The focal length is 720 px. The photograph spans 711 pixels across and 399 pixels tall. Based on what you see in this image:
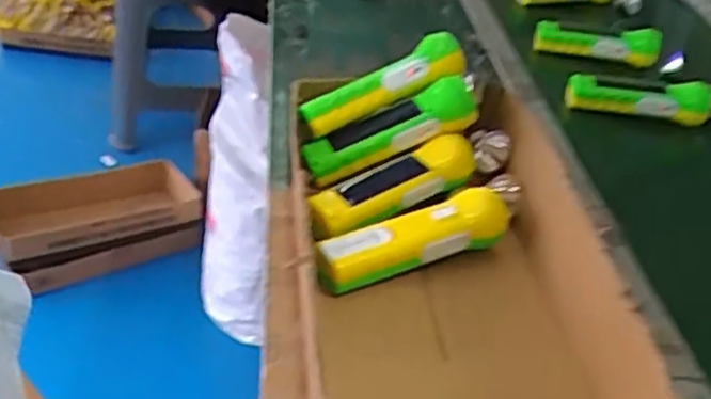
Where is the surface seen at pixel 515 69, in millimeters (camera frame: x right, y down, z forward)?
(214, -174, 973)

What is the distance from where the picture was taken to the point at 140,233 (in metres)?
1.582

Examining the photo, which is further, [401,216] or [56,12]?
[56,12]

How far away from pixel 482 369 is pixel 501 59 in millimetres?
562

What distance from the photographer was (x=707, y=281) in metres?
1.430

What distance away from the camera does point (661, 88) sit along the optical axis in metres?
0.910

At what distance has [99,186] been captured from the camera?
68.62 inches

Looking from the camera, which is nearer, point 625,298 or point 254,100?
point 625,298

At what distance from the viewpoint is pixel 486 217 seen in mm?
614

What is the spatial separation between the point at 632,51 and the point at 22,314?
913 millimetres

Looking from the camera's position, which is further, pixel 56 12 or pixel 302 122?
pixel 56 12

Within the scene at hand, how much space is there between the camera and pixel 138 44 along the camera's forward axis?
5.629ft

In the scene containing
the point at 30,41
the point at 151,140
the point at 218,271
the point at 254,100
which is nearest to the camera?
the point at 254,100

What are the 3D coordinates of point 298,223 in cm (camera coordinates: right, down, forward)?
(-4.7, 2.0, 59.8)

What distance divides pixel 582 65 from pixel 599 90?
171mm

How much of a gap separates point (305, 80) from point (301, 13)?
359 millimetres

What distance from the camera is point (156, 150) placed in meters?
1.697

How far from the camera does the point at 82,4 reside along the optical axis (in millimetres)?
2197

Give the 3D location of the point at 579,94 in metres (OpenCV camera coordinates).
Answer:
(0.273, -0.128, 0.883)

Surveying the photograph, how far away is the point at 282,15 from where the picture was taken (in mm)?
1020

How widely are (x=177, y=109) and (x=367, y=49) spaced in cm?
80.5

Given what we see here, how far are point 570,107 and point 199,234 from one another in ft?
2.812

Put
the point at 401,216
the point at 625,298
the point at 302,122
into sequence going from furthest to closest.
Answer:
the point at 302,122
the point at 401,216
the point at 625,298
